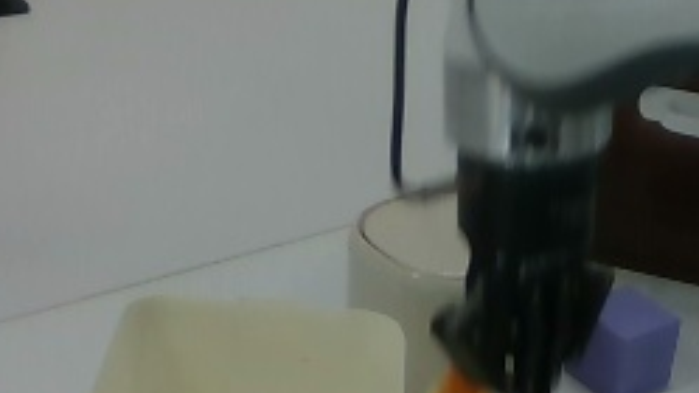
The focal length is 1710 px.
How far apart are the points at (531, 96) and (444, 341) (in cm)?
19.7
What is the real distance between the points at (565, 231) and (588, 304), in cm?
8.9
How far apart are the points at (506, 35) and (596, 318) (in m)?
0.28
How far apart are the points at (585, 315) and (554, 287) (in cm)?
4.2
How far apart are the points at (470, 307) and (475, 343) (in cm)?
2.3
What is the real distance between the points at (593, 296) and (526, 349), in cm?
6.3
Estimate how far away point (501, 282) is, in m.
0.89
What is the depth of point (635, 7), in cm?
68.8
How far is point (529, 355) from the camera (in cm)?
91.7
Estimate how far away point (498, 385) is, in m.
0.91
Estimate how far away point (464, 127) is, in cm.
86.1
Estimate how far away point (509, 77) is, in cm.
72.9
